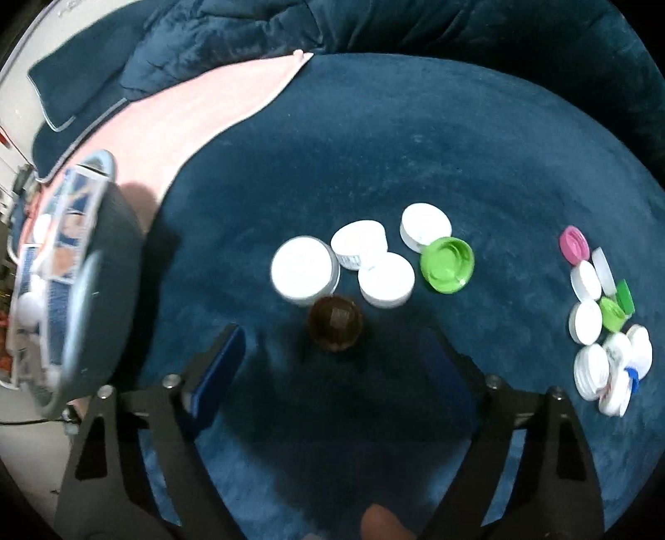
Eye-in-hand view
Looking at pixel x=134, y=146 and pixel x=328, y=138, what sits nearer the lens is pixel x=328, y=138.
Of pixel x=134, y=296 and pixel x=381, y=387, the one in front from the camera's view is pixel x=381, y=387.
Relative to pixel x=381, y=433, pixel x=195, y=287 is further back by 5.2 centimetres.
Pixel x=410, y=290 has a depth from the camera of 12.3 centimetres.
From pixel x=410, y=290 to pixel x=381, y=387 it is 5.4 centimetres.
